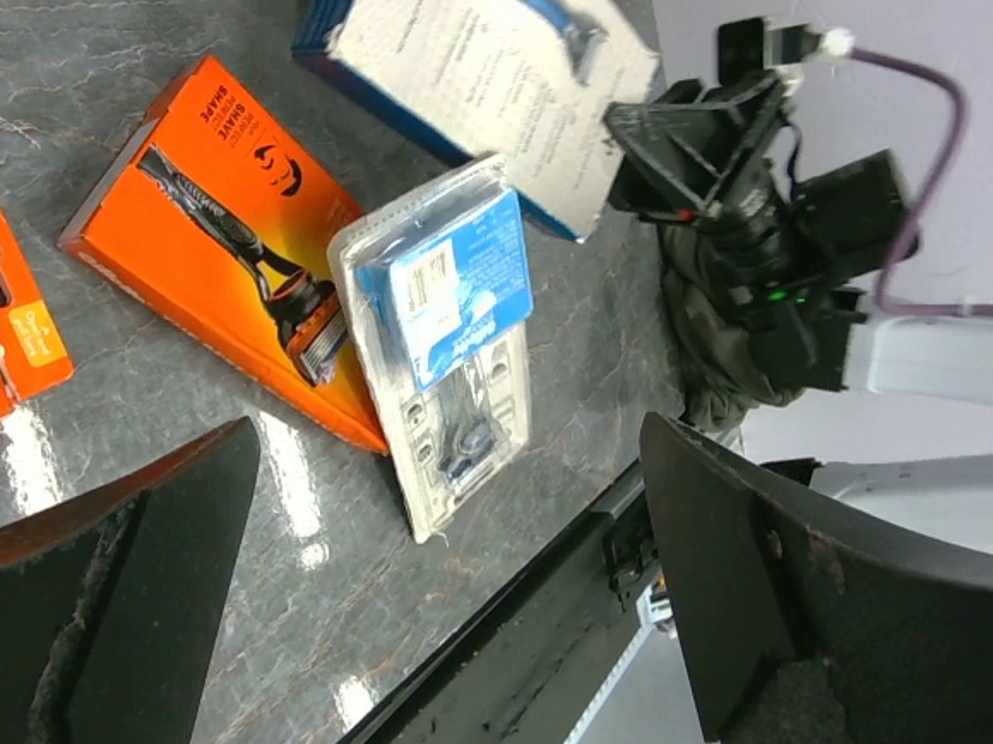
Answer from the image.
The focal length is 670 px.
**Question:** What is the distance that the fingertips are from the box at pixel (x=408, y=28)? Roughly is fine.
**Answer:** Around 0.19 m.

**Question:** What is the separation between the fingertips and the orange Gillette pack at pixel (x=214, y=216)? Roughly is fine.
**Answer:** Around 0.17 m.

